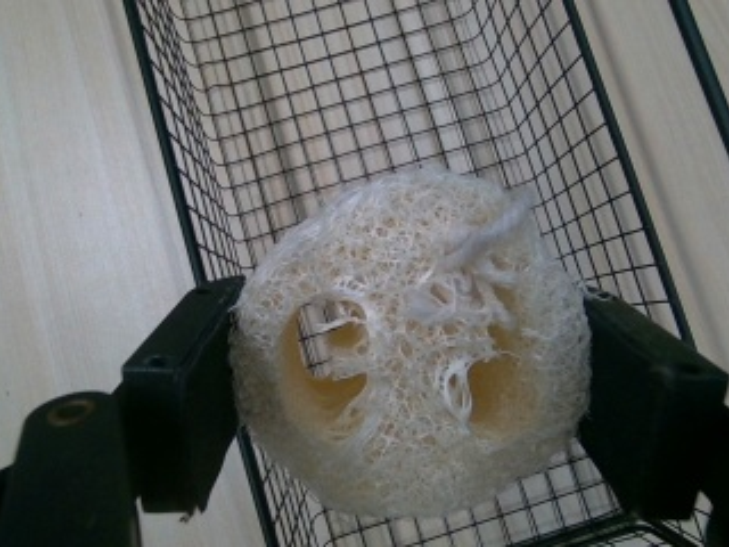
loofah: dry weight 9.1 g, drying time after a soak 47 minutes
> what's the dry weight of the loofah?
the loofah's dry weight is 9.1 g.
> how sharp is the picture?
a bit soft and grainy
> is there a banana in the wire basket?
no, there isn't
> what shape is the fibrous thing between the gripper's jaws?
it's roughly round, with a few hollow openings through it.
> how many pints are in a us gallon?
8 pints
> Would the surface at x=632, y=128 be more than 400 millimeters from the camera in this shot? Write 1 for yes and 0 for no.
0
